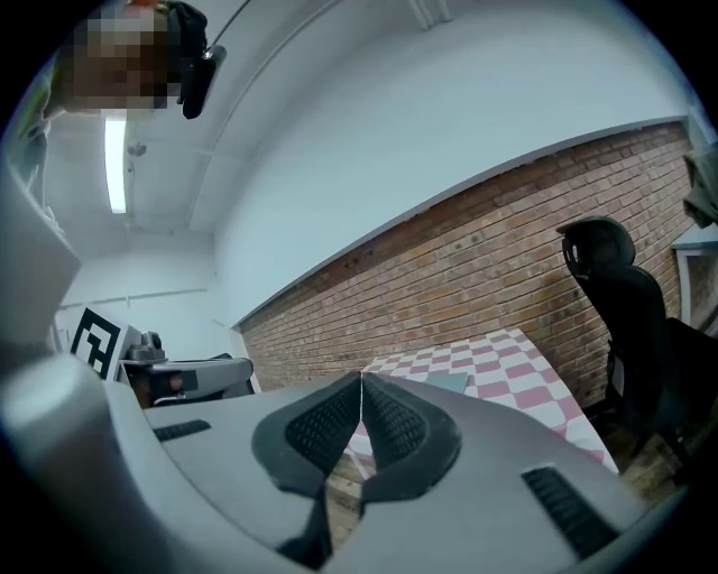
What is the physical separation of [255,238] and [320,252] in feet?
3.035

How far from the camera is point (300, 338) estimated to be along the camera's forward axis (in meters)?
1.421

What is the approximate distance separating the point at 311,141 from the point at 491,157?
3.781 ft

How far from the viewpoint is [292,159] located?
1103mm

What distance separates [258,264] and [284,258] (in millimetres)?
447

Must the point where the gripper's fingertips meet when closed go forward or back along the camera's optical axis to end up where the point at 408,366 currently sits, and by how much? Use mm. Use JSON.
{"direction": "forward", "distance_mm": 623}

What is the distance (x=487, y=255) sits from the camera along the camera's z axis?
0.665m

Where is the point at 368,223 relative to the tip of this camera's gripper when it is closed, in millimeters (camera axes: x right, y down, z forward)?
(47, -374, 722)

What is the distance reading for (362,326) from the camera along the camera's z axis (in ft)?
3.470

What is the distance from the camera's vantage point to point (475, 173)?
54.4 cm

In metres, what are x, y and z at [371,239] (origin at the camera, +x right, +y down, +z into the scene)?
(0.066, -0.280, 0.976)

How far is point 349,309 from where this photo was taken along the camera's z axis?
3.622 feet

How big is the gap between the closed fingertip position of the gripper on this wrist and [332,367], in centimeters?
128.6

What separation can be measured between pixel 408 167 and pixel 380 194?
0.187m

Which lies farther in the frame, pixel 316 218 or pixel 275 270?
pixel 275 270

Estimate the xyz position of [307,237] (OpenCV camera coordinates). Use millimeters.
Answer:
(-346, -327, 1064)

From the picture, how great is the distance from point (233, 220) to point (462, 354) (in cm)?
257.4

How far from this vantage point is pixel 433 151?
0.617 m

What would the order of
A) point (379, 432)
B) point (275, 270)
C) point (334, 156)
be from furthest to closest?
point (275, 270)
point (334, 156)
point (379, 432)

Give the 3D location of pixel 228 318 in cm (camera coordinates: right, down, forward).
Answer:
(-200.4, 48.8, 216.6)

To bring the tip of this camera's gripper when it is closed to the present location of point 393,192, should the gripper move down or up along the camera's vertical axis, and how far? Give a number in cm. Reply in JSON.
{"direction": "up", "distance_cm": 50.6}

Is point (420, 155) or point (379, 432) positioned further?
point (420, 155)

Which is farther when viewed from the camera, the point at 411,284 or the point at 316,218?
the point at 316,218

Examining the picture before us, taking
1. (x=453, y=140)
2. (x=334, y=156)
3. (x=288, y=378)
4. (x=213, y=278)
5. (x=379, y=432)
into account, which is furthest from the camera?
(x=213, y=278)

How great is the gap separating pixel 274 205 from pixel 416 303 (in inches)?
52.39

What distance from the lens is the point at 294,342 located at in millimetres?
1475

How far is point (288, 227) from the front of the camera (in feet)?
3.817
